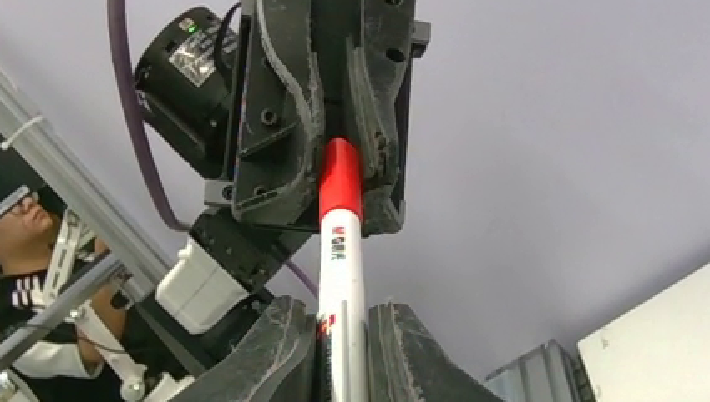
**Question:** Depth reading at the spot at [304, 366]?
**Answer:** It's about 10.3 centimetres away.

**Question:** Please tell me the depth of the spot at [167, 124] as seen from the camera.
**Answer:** It's 37.2 centimetres away.

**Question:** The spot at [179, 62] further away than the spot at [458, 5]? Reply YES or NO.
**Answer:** NO

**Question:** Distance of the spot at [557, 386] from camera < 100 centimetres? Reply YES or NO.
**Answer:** YES

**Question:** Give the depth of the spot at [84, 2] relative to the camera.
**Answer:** Somewhere near 70.9 centimetres.

